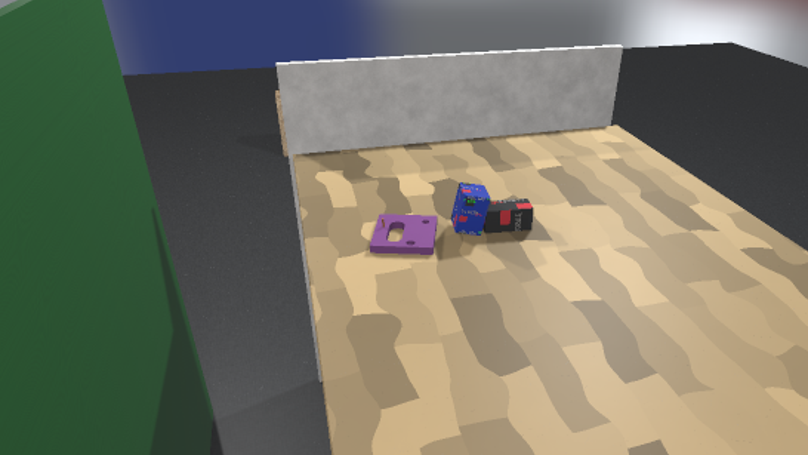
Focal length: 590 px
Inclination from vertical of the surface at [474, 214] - 0 deg
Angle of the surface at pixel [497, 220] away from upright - 0 deg
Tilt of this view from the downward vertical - 61 deg
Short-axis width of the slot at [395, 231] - 1.1 inches
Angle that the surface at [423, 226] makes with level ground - 1 deg
